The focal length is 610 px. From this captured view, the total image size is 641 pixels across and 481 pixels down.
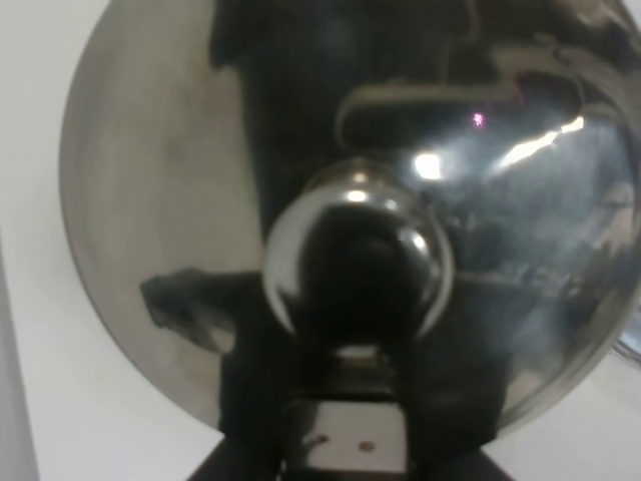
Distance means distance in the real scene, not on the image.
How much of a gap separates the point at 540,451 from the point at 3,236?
0.24m

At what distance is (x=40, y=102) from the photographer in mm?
257

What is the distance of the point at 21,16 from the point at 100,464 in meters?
0.20

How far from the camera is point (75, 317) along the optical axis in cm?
27.0

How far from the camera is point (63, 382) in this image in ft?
0.92

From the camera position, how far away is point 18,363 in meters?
0.29

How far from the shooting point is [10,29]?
25.5 centimetres

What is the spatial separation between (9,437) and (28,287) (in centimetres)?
8.3

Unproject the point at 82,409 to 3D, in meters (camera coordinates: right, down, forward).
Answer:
(-0.111, 0.075, 0.279)

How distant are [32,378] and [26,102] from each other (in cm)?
12.7

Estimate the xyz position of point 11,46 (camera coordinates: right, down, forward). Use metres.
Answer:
(-0.132, -0.083, 0.257)

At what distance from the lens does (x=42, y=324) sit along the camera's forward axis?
0.28 meters

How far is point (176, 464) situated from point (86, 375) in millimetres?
57

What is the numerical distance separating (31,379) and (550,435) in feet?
0.76

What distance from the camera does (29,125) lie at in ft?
0.86

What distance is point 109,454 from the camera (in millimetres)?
278

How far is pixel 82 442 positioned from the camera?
11.17 inches

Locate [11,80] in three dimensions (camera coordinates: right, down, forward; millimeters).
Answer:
(-134, -70, 261)
